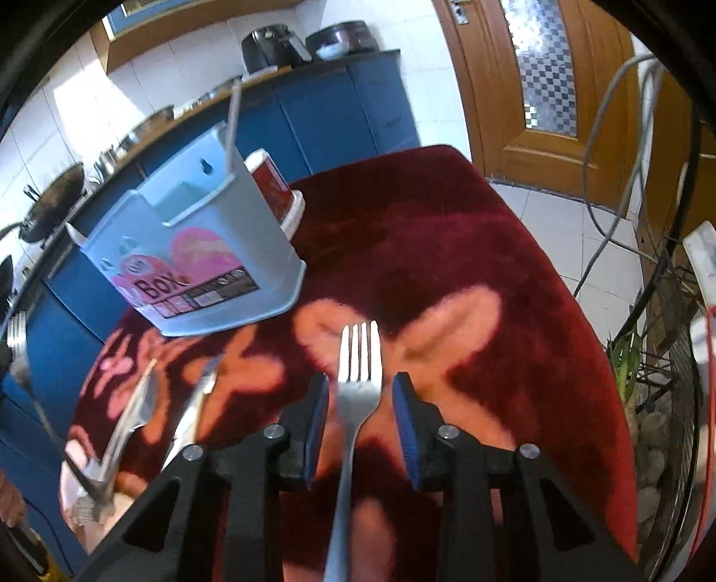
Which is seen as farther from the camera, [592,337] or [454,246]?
[454,246]

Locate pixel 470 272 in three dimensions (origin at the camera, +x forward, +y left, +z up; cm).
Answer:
(17.4, -7.6, 2.6)

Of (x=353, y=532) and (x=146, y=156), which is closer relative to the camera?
(x=353, y=532)

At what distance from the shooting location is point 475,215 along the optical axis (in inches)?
8.29

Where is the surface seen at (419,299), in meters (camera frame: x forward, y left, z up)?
(0.172, -0.039, 0.007)

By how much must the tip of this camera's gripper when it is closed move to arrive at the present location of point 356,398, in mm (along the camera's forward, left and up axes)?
(7, 2, -8)

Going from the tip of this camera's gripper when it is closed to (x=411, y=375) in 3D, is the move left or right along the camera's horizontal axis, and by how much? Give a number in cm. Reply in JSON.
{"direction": "right", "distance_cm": 2.6}

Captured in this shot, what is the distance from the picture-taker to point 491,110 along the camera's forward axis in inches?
36.15

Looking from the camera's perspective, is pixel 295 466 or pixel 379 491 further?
pixel 379 491

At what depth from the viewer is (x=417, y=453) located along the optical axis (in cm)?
7.3

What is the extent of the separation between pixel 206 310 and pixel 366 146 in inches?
42.79

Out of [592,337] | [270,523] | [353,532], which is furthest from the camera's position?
[592,337]

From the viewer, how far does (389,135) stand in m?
1.107

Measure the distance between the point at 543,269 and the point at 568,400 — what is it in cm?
9.5

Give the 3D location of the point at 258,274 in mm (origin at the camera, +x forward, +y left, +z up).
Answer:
(184, 70, 26)

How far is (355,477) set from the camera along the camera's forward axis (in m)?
0.106

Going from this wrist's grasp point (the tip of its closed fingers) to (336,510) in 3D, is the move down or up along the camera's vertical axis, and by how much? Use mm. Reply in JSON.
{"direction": "down", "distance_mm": 50}

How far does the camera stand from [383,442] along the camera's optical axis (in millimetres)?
115

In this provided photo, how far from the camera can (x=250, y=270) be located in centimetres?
18.0

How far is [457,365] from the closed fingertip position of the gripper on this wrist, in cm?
5.0

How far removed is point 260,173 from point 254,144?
59.3cm

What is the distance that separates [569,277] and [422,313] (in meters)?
0.920

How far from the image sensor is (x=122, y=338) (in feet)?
0.942

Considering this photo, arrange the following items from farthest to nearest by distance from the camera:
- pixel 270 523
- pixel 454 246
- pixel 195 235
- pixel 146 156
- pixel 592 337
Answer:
pixel 146 156 > pixel 454 246 > pixel 195 235 > pixel 592 337 > pixel 270 523

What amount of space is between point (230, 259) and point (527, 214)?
1254mm

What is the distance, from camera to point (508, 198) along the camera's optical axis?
1120 millimetres

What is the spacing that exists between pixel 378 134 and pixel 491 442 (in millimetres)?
1277
